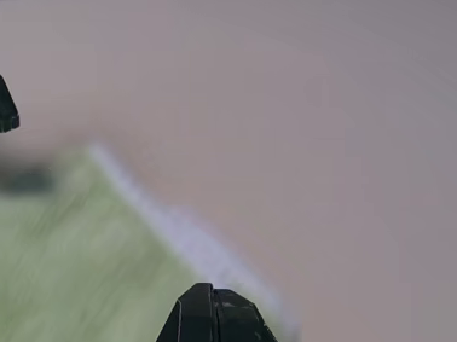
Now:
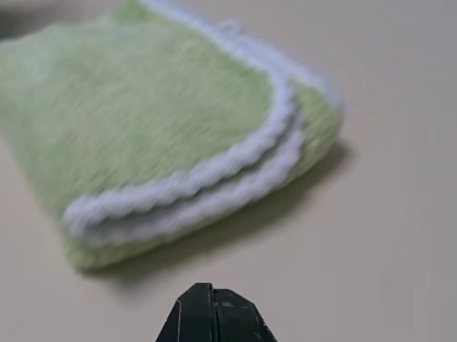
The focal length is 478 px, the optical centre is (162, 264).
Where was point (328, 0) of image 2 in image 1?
[288, 156]
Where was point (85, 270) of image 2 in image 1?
out of view
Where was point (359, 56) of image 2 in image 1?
[325, 236]
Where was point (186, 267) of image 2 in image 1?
out of view
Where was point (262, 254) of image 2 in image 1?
out of view
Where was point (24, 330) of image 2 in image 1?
out of view
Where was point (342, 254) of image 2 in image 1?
out of view
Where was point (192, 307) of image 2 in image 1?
on the gripper
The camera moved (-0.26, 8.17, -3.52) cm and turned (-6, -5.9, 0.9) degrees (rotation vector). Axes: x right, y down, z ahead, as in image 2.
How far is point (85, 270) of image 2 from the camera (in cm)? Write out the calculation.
In image 1: out of view, so can't triangulate
Depth by eye ≈ 18.8 cm
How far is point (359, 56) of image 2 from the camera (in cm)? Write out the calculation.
In image 1: (325, 236)
Lens distortion: small
Corrected for the turn = (325, 236) rotated by (6, 5.9, -0.9) degrees = (384, 180)
Parallax in y = 180 − 56 = 124 px
Pixels from centre = 180 − 264 = -84 px
Depth = (focal length × move down − pixels from centre × move ahead) ÷ parallax = (478 × 8.17 − (-84) × (-3.52)) ÷ 124 = (3905.26 − 295.68) ÷ 124 = 3609.58 ÷ 124 = 29.1 cm
